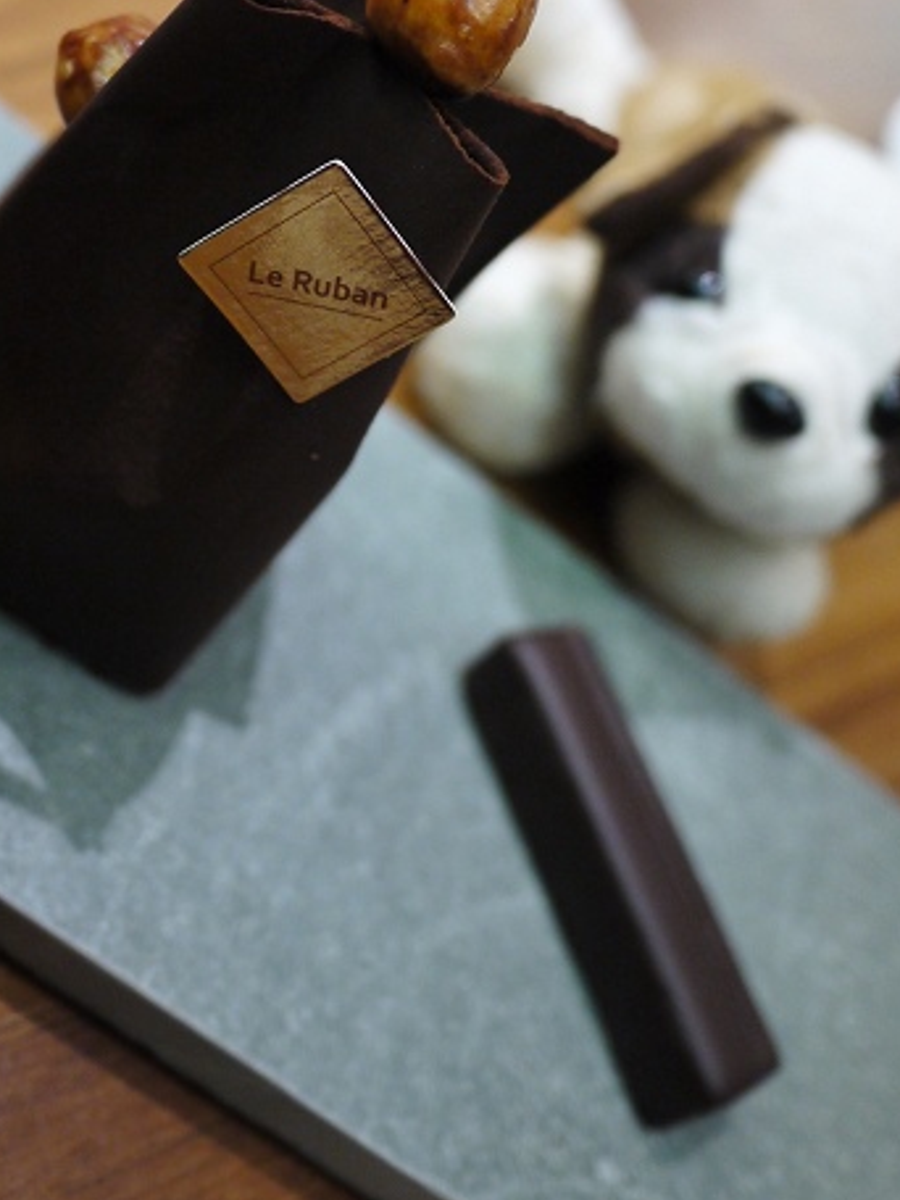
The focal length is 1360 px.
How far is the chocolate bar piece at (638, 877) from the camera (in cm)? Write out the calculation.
Edges: (516, 635), (717, 1109)
Actual size ≈ 7.8 cm
Apparent size = sqrt((717 - 516)^2 + (1109 - 635)^2) = 515 px
Depth = focal length * actual size / apparent size = 1360 * 7.8 / 515 = 20.6 cm
